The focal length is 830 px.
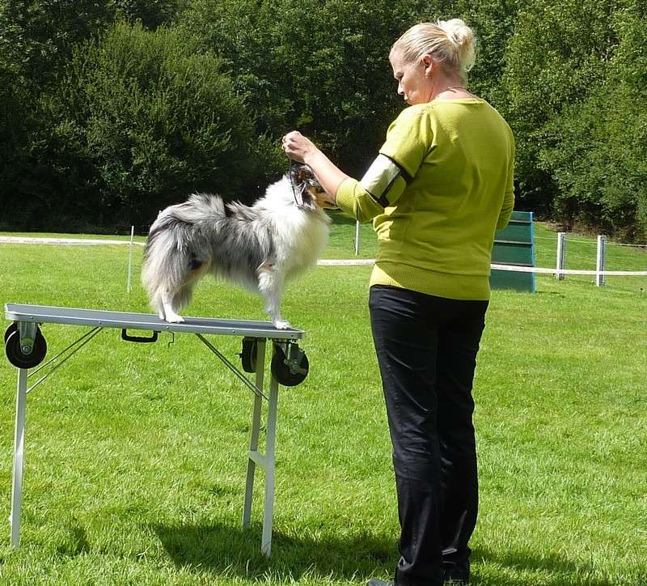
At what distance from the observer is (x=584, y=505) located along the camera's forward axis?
457cm

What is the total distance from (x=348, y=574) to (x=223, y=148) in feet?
109

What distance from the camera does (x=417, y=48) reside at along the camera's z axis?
2744 millimetres

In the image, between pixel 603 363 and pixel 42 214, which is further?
pixel 42 214

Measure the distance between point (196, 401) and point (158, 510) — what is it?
90.9 inches

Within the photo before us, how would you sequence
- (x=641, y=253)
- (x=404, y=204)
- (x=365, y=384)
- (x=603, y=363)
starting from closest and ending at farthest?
(x=404, y=204) → (x=365, y=384) → (x=603, y=363) → (x=641, y=253)

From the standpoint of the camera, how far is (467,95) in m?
2.81

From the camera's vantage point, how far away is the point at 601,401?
717 cm

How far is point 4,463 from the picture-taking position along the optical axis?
15.0ft

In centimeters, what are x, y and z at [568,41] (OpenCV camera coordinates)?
(1130, -1156, 3825)

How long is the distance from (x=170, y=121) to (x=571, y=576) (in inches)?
1291

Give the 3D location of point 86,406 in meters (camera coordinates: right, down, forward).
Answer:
(-1.70, 0.82, 5.96)

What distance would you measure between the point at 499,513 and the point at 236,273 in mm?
1847

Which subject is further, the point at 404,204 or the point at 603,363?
the point at 603,363

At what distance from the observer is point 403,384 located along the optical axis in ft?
9.20

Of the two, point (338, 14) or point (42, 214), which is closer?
point (42, 214)

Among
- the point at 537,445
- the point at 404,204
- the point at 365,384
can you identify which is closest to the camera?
the point at 404,204

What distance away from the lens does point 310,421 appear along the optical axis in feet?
19.7

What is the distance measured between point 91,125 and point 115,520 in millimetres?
32527

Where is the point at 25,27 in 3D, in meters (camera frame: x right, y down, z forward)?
(-12.84, -11.44, 35.78)

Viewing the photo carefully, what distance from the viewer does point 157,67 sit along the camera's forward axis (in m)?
35.3

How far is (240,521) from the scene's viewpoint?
401 cm

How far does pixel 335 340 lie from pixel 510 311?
14.3 ft
